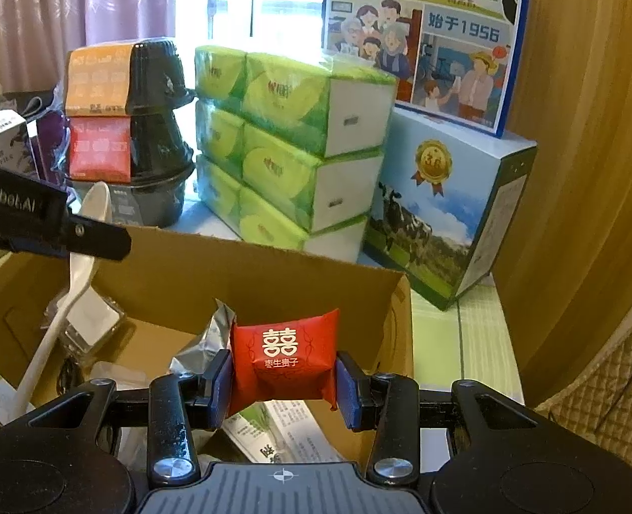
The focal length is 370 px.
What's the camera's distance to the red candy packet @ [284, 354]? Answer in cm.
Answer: Around 13.1 centimeters.
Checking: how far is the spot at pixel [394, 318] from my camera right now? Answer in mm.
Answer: It's 266 millimeters away.
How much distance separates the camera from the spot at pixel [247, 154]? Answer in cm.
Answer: Maybe 42.1 centimeters.
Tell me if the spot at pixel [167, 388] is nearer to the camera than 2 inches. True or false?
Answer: False
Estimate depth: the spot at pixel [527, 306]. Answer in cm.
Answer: Approximately 65.0 centimeters.
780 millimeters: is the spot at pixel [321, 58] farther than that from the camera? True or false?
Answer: False
